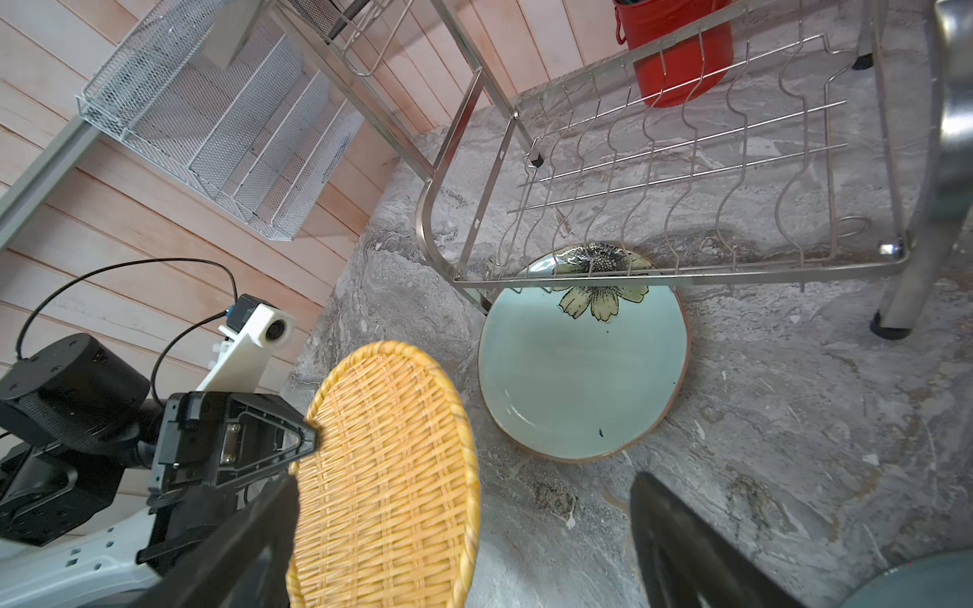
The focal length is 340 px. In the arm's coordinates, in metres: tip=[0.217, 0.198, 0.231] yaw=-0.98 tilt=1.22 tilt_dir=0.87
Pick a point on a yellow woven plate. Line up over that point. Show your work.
Yellow woven plate: at (389, 474)
Spot straight below the gripper: (654, 540)
Error right in the image ≈ -0.115 m
Error up in the image ≈ 0.031 m
Image right, in the arm's axes = (cos(yaw), sin(yaw)) = (cos(-0.98), sin(-0.98)) = (0.557, -0.830)
Image up, in the arm's axes = (-sin(yaw), cos(yaw)) = (0.830, 0.557)
Move = error right · image right + error up · image up = -0.115 · (0.557, -0.830) + 0.031 · (0.830, 0.557) = (-0.038, 0.113) m
Goal = tip + move = (0.217, 0.198) + (-0.038, 0.113) = (0.179, 0.311) m
Length of the move = √((-0.038)² + 0.113²) = 0.119 m
Lined up already (within 0.02 m)? 0.119 ≥ 0.02, so no
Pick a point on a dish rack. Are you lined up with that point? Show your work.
Dish rack: at (684, 157)
Spot straight below the gripper: (654, 540)
Error right in the image ≈ 0.133 m
Error up in the image ≈ 0.302 m
Image right, in the arm's axes = (cos(yaw), sin(yaw)) = (cos(-0.98), sin(-0.98)) = (0.557, -0.830)
Image up, in the arm's axes = (-sin(yaw), cos(yaw)) = (0.830, 0.557)
Move = error right · image right + error up · image up = 0.133 · (0.557, -0.830) + 0.302 · (0.830, 0.557) = (0.325, 0.058) m
Goal = tip + move = (0.217, 0.198) + (0.325, 0.058) = (0.542, 0.256) m
Length of the move = √(0.325² + 0.058²) = 0.330 m
Lined up (within 0.02 m)? 0.330 ≥ 0.02, so no
